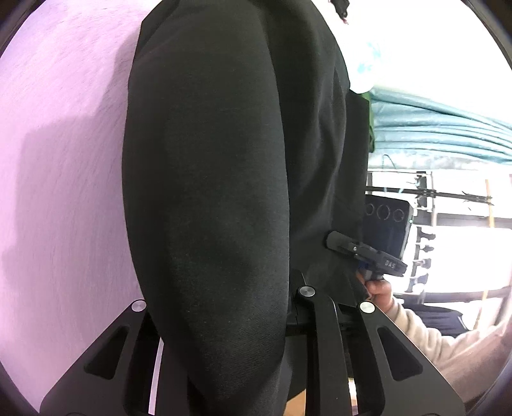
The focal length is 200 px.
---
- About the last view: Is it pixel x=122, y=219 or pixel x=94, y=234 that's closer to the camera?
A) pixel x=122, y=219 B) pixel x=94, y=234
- B)
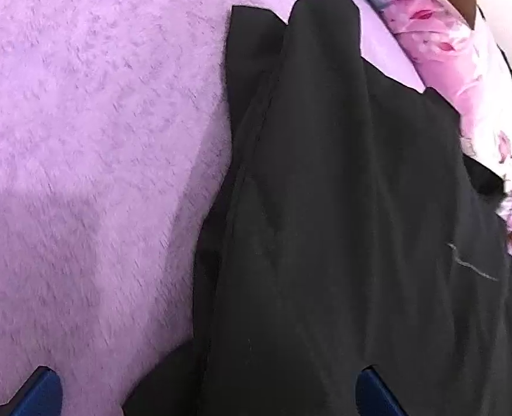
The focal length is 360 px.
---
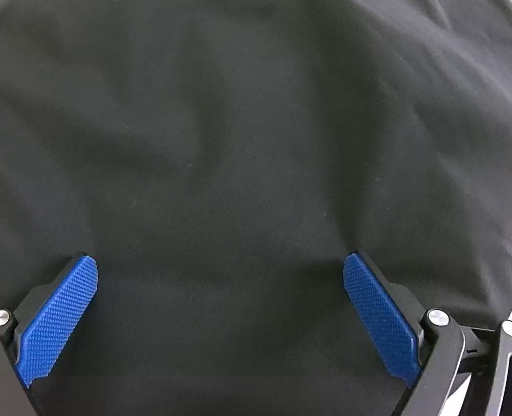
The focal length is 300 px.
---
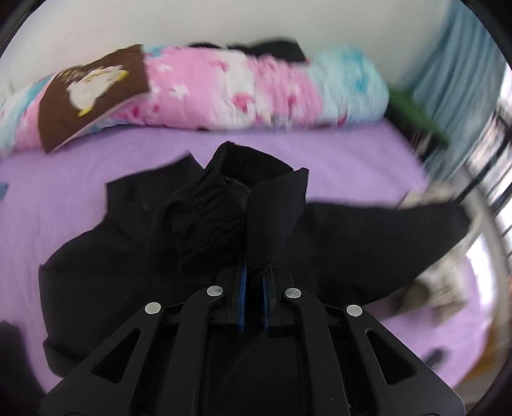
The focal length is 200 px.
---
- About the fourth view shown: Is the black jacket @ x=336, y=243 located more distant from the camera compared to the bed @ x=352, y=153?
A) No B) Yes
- A)
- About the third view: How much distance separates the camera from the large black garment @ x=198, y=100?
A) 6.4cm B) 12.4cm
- B)
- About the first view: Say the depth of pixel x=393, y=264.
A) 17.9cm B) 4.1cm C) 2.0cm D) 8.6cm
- A)
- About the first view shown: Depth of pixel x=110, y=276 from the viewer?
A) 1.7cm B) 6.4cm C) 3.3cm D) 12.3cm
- D)
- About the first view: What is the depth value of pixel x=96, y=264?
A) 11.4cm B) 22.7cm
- A)
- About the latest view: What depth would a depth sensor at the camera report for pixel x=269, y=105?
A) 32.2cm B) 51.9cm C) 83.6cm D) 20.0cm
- B)
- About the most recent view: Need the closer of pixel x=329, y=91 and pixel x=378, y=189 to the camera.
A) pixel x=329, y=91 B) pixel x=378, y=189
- B)
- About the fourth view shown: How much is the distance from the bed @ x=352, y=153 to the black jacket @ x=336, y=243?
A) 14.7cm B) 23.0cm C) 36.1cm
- C)
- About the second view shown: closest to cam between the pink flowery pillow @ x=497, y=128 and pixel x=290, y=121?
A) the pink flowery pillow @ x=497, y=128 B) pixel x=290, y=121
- B)
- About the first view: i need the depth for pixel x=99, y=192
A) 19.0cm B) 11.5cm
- B)
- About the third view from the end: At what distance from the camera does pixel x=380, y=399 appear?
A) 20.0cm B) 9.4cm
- B)
